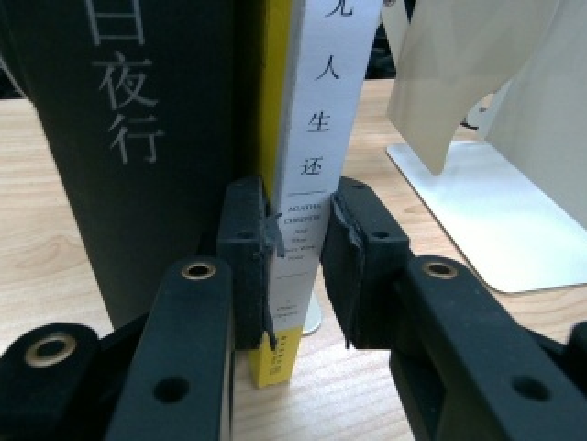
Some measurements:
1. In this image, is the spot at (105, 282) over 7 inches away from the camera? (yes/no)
no
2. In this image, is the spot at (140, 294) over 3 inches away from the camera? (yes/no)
yes
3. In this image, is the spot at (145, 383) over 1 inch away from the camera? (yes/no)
yes
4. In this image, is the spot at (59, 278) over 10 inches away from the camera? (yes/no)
no
